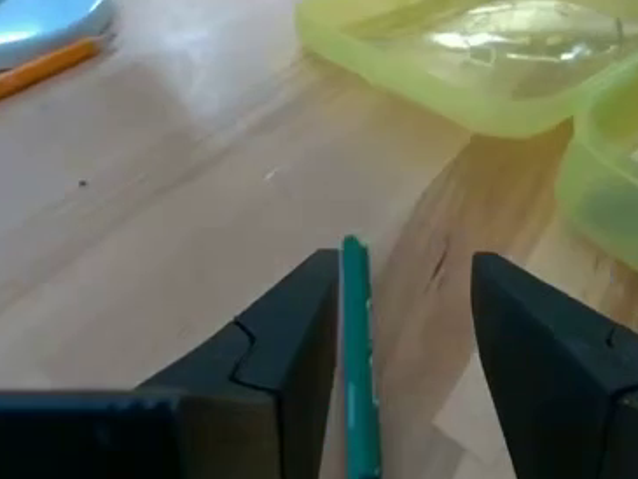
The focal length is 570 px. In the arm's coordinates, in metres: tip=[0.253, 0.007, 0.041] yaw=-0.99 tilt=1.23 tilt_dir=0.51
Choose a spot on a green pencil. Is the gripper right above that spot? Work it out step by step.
Green pencil: at (357, 371)
Where the gripper would land: (369, 408)
Error right in the picture ≈ -0.003 m
Error up in the picture ≈ 0.009 m
Picture right, in the arm's axes = (cos(yaw), sin(yaw)) = (cos(-0.99), sin(-0.99)) = (0.549, -0.836)
Picture up, in the arm's axes = (-sin(yaw), cos(yaw)) = (0.836, 0.549)
Move = error right × picture right + error up × picture up = -0.003 × (0.549, -0.836) + 0.009 × (0.836, 0.549) = (0.006, 0.007) m
Goal = tip + move = (0.253, 0.007) + (0.006, 0.007) = (0.259, 0.014) m
Distance to move = √(0.006² + 0.007²) = 0.009 m
Lined up (within 0.02 m)? 0.009 < 0.02, so yes
